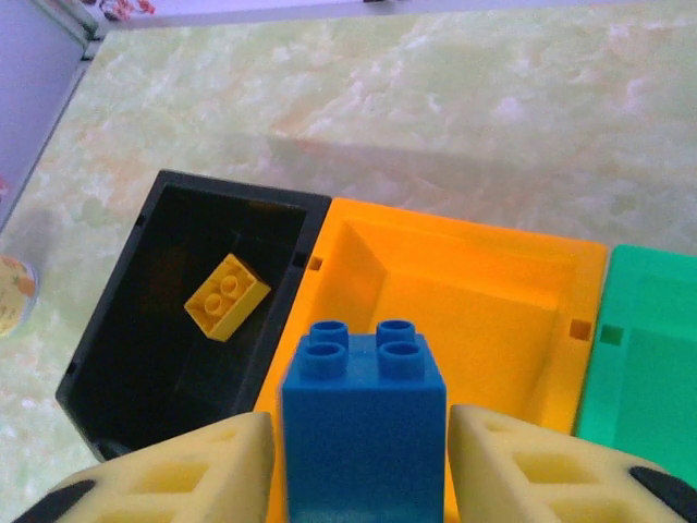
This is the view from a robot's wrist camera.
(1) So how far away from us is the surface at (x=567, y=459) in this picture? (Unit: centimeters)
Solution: 7.0 centimeters
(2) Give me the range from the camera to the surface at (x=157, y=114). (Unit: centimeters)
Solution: 40.2 centimeters
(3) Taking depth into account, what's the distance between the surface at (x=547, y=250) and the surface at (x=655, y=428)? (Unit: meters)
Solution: 0.109 meters
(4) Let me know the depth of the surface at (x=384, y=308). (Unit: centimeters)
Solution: 25.8 centimeters
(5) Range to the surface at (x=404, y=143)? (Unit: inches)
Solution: 11.7 inches
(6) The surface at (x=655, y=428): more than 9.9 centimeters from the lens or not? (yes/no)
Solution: yes
